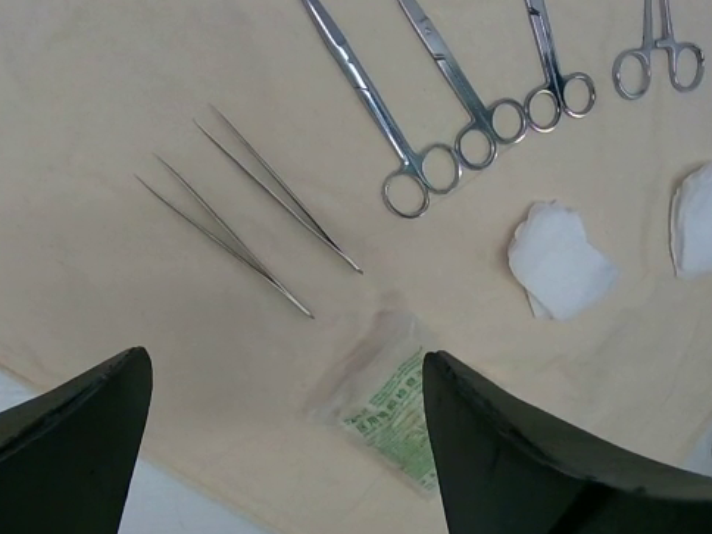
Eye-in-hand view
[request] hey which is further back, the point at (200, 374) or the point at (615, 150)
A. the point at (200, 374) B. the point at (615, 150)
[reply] B
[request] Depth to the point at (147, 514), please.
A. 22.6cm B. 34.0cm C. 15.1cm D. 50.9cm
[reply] B
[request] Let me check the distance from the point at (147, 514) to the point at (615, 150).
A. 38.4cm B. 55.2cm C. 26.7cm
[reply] A
